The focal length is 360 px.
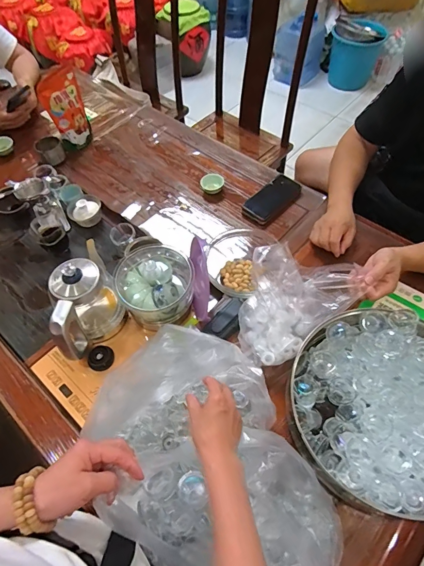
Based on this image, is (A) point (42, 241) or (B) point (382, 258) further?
(A) point (42, 241)

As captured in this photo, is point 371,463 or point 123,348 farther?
point 123,348

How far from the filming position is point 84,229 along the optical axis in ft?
3.06

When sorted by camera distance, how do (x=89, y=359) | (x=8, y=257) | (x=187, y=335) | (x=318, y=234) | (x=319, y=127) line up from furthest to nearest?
(x=319, y=127)
(x=8, y=257)
(x=318, y=234)
(x=89, y=359)
(x=187, y=335)

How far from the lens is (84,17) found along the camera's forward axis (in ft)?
7.44

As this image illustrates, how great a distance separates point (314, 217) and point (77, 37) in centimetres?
211.6

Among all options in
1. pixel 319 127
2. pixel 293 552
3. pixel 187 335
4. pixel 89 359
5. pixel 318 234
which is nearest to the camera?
pixel 293 552

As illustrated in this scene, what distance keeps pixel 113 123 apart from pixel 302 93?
61.38 inches

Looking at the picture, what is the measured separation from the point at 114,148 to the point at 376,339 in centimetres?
89.6

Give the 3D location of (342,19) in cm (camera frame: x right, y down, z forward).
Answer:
(80.6, -162.6, 222.4)

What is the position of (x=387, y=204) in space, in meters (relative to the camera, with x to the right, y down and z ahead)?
(0.436, -0.195, 0.896)

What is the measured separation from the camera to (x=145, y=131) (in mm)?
1110

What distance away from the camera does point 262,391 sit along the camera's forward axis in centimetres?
52.3

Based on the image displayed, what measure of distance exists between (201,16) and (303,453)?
2.50 metres

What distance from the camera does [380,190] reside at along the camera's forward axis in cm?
90.4

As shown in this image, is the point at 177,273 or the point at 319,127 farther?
the point at 319,127

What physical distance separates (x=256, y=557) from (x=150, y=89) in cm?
178.4

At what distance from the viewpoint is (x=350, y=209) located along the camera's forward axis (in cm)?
81.9

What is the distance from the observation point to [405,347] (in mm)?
607

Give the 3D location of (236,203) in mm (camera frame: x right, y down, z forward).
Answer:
(61, -204, 921)

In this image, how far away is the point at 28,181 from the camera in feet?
2.84

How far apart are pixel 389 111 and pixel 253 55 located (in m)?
0.67

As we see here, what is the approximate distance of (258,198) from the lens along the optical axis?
0.90 meters
